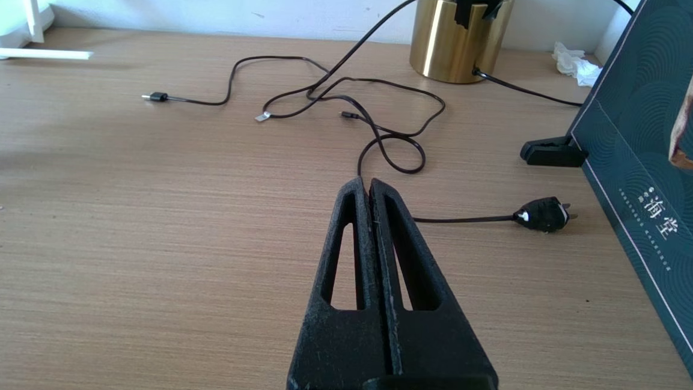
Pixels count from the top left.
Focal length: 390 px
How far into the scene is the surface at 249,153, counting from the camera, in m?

Around 0.417 m

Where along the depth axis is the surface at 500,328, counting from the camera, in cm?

Around 29.4 cm

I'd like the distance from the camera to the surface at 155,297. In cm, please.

Around 29.3 cm

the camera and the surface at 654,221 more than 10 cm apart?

Yes

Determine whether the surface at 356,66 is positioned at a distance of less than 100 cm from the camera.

Yes

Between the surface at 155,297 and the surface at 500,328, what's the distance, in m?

Around 0.265 m

